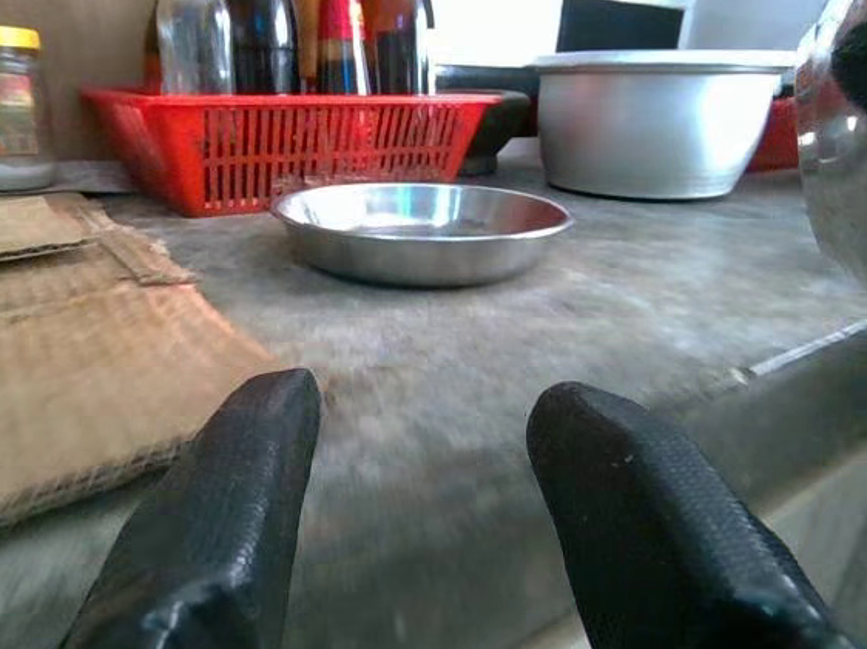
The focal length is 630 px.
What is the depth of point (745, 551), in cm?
6.0
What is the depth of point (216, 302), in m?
0.28
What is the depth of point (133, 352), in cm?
21.5
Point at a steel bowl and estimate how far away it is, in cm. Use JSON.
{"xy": [441, 242], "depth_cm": 27.8}
